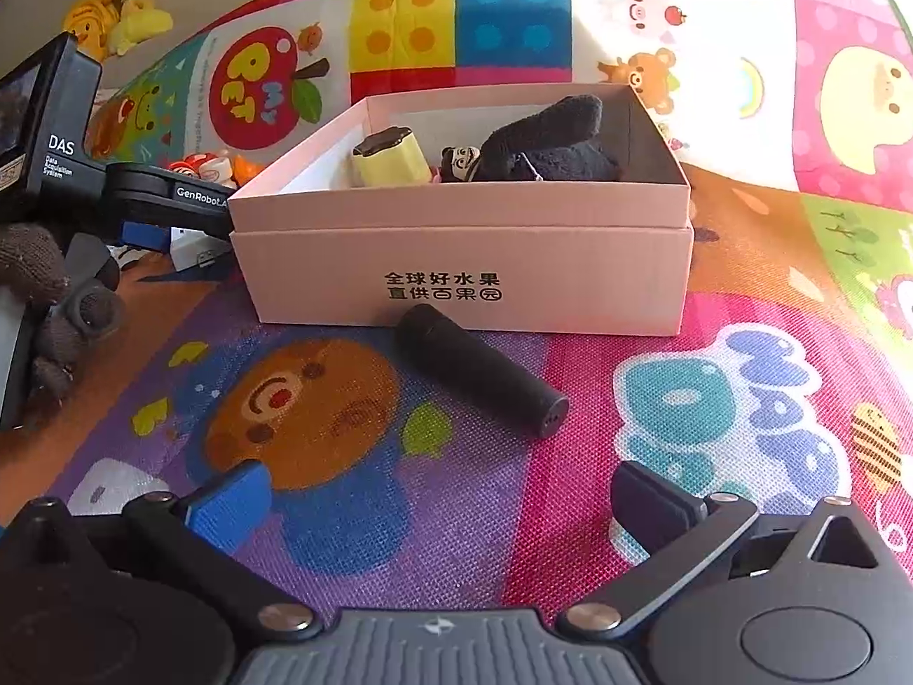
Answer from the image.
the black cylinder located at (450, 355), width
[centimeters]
2.3 cm, roughly.
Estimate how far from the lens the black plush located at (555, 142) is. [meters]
Depth: 0.190 m.
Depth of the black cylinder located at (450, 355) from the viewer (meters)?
Close to 0.202 m.
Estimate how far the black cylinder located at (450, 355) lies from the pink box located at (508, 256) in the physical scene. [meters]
Roughly 0.044 m in a straight line.
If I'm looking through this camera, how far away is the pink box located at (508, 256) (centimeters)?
Estimated at 20.1 cm.
